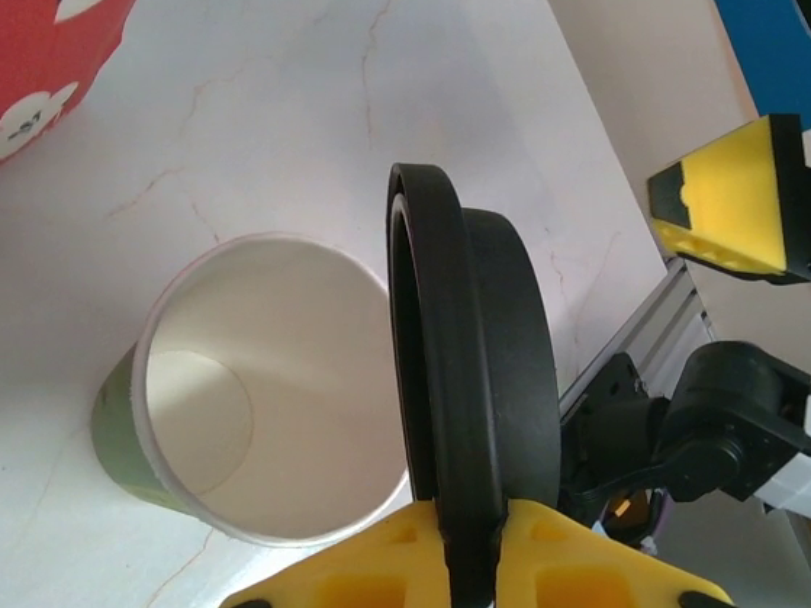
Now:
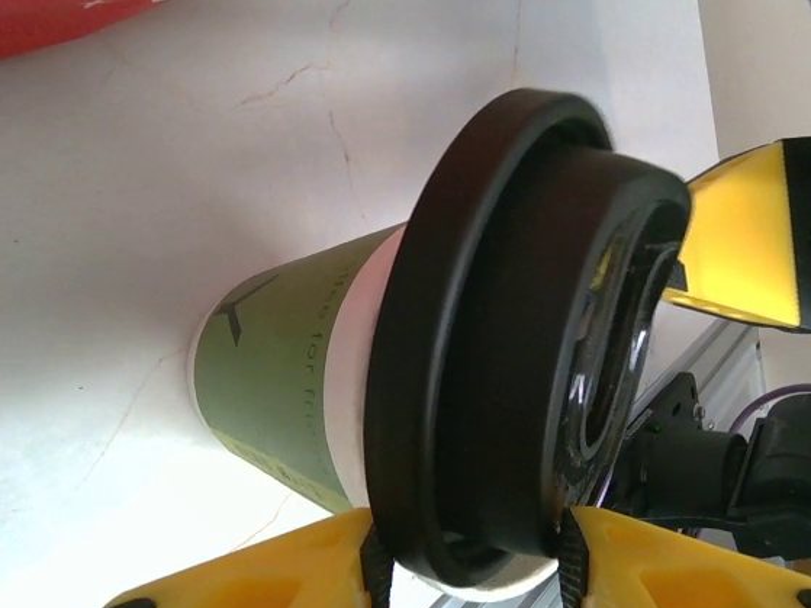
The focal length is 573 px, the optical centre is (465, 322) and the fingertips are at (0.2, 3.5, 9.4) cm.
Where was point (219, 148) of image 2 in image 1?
[95, 255]
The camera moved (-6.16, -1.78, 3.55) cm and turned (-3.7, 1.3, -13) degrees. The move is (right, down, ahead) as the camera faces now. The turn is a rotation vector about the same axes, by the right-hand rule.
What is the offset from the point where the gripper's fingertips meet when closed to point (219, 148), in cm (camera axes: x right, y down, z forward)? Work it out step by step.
Same point in image 1: (95, 255)
Lens distortion: small
Without the rotation = (95, 255) rotated by (3.7, -1.3, 13) degrees = (101, 130)
Parallax in x = 101 − 219 = -118 px
Pixels from centre = 101 − 465 = -364 px
Depth = (focal length × move right − pixels from centre × move ahead) / parallax = (573 × (-6.16) − (-364) × 3.55) / (-118) = (-3529.68 − (-1292.2)) / (-118) = -2237.48 / (-118) = 19.0 cm
Right of the camera = (x − centre x) × depth / focal length = (219 − 465) × 19.0 / 573 = -8.2 cm
Down from the camera = (y − centre y) × depth / focal length = (148 − 322) × 19.0 / 573 = -5.8 cm
Offset = (right, down, depth) − fingertips = (-8.2, -5.8, 19.0) − (0.2, 3.5, 9.4) = (-8.4, -9.3, 9.6) cm
Between the fingers? no
